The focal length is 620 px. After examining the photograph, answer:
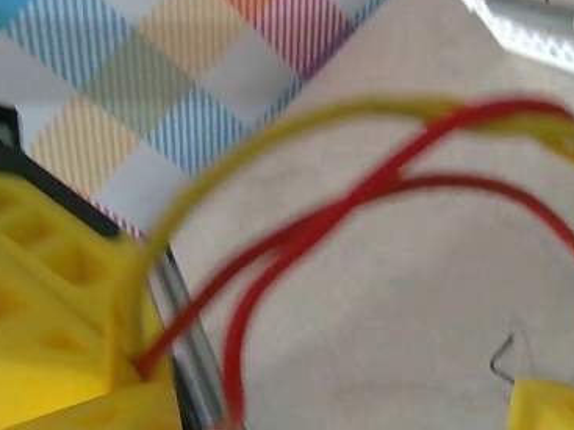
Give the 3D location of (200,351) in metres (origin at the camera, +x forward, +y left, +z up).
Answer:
(0.535, 0.072, -0.115)

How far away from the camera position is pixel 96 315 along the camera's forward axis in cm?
10.7

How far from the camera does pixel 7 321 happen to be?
10.0cm

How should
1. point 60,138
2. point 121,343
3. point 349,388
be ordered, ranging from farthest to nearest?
1. point 60,138
2. point 349,388
3. point 121,343

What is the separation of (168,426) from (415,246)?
35.5 cm

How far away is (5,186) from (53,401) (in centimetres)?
5.0

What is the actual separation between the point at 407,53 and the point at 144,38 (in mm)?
273

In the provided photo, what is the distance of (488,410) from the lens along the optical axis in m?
0.329

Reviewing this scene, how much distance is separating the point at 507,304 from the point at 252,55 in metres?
0.441

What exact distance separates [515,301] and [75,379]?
0.306 metres

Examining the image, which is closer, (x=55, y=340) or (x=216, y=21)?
(x=55, y=340)

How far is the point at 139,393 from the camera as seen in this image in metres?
0.089

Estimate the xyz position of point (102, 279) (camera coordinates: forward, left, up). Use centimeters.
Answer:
(11.8, 3.4, -1.2)

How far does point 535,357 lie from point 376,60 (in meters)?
0.360

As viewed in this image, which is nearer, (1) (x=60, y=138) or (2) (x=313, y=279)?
(2) (x=313, y=279)

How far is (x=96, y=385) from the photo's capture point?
9.7 centimetres

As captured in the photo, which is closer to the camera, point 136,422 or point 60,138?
point 136,422

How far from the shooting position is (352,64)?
0.626 metres

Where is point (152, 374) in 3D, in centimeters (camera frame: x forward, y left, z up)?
(10.2, 2.1, -2.5)

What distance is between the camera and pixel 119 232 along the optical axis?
0.427 feet

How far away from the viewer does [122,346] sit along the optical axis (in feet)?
0.331

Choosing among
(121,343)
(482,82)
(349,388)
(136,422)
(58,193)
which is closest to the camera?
(136,422)

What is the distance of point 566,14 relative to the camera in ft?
1.071
